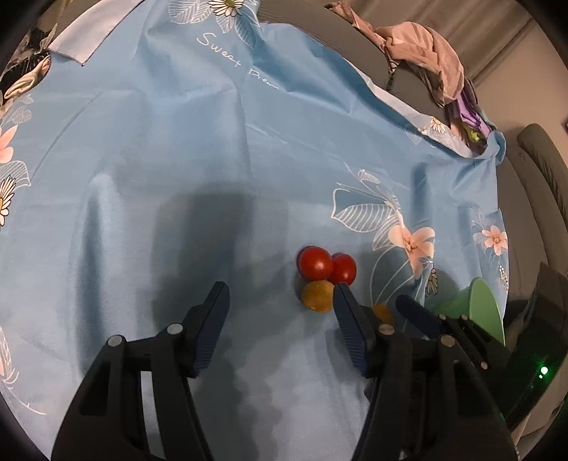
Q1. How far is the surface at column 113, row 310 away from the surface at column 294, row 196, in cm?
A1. roughly 16.0 centimeters

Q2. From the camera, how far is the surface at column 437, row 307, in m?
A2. roughly 0.231 meters

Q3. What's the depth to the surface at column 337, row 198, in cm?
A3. roughly 20.2 centimeters

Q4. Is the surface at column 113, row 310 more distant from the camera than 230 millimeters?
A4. no

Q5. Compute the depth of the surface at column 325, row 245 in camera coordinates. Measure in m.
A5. roughly 0.190 meters

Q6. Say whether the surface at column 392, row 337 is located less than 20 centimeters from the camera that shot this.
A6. yes

